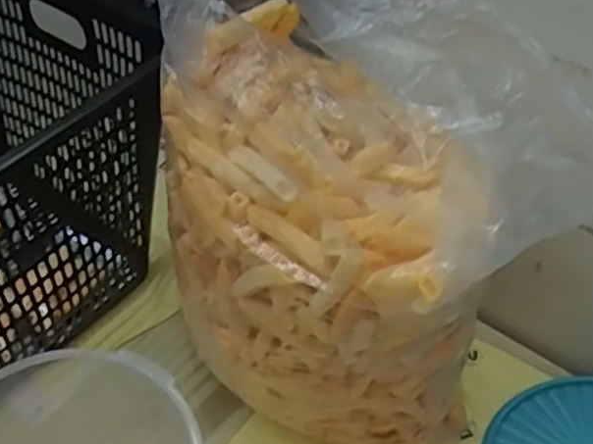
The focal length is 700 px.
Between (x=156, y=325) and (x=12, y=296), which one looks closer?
(x=12, y=296)

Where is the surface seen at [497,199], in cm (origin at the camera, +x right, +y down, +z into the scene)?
(12.8, -1.3, 46.3)

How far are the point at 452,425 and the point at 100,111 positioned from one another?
444mm

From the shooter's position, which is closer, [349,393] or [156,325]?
[349,393]

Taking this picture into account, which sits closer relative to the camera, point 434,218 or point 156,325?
point 434,218

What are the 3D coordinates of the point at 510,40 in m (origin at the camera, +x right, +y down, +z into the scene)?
(0.130, -0.111, 0.454)

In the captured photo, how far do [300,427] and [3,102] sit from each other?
1.913 feet

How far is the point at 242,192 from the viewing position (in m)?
0.467

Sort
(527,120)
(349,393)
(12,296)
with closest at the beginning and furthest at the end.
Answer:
(527,120), (349,393), (12,296)

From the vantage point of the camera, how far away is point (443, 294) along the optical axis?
0.397 m

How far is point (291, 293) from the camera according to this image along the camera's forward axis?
44.8 centimetres

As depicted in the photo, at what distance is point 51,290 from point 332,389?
0.299 m

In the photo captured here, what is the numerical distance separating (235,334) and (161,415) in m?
0.238

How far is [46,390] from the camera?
73.3 cm

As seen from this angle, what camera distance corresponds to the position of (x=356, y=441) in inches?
25.89

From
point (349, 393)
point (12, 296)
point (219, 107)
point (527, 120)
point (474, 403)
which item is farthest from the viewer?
point (474, 403)

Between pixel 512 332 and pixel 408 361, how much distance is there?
10.51 inches

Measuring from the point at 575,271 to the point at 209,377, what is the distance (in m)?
0.392

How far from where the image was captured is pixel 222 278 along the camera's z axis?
493mm

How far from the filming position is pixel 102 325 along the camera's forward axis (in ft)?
2.621

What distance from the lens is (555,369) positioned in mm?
786

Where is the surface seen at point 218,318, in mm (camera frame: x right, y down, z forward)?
(-60, 74, 529)

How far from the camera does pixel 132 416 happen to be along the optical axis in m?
0.710
